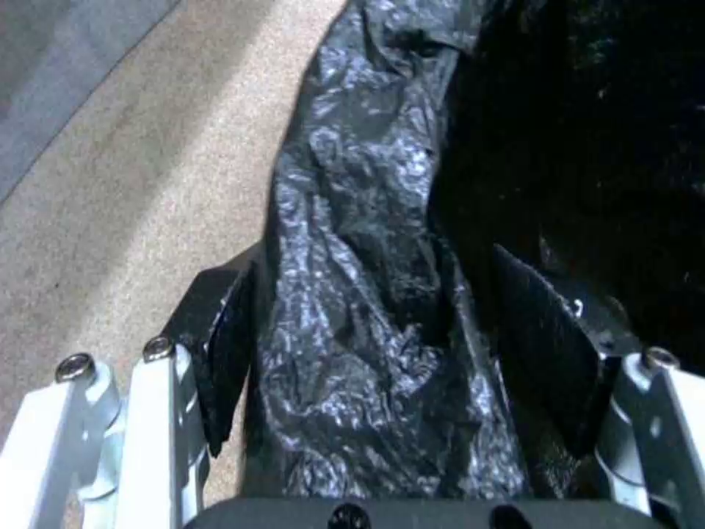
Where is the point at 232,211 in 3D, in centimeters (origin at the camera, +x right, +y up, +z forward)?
(-12.4, 4.0, 36.9)

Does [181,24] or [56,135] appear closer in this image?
[56,135]

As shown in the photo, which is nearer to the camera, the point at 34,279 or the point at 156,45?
the point at 34,279

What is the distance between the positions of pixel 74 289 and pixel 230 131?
192 millimetres

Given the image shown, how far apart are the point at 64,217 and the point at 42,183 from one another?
40mm

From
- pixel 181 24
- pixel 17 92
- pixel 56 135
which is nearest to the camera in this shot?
pixel 17 92

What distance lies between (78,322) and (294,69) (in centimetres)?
30.0

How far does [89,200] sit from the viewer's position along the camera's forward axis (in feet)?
1.185

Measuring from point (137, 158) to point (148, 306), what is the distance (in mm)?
127

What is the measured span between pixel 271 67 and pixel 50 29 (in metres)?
0.209

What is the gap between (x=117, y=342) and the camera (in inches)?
12.83

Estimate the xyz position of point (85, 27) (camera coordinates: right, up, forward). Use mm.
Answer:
(-270, 179, 356)

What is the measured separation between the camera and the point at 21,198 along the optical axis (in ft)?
1.164

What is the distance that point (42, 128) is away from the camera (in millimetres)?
359

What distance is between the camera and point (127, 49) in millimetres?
406

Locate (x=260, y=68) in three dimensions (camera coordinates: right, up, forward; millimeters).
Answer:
(-109, 173, 420)

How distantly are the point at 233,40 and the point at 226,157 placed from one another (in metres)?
0.124

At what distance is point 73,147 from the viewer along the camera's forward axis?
14.74 inches

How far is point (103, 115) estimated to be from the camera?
15.22 inches

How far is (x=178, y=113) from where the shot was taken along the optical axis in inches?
15.60

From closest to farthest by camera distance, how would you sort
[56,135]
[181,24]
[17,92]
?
1. [17,92]
2. [56,135]
3. [181,24]

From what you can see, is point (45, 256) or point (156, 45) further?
point (156, 45)

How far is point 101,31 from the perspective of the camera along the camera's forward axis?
1.220 feet
